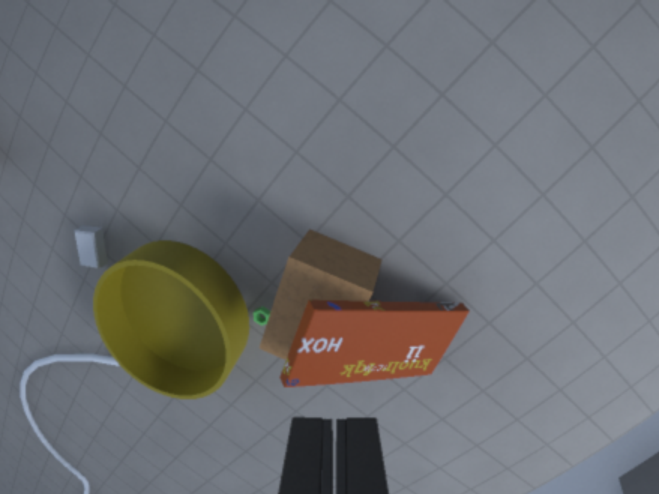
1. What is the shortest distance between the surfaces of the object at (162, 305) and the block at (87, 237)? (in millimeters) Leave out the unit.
12
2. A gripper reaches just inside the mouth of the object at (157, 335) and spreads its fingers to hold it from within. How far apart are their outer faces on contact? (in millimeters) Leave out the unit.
93
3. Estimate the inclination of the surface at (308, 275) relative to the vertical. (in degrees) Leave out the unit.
89
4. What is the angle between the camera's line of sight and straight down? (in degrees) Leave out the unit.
26
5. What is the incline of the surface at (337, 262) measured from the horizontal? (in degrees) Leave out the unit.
90
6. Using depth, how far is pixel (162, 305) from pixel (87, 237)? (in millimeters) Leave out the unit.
67
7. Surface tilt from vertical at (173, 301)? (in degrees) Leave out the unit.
90
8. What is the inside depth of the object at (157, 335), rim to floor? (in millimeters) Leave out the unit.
27
